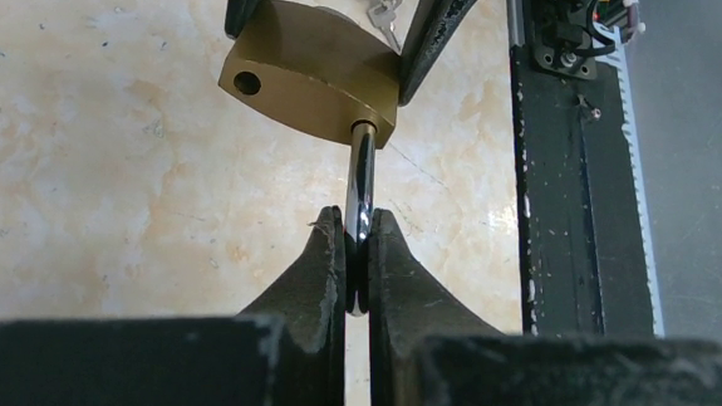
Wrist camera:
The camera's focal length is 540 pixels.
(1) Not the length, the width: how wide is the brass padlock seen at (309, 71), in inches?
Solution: 1.8 in
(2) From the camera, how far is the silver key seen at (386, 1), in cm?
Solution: 41.5 cm
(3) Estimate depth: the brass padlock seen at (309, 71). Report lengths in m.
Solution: 0.141 m
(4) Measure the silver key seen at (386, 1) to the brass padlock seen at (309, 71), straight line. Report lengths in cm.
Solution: 29.2 cm
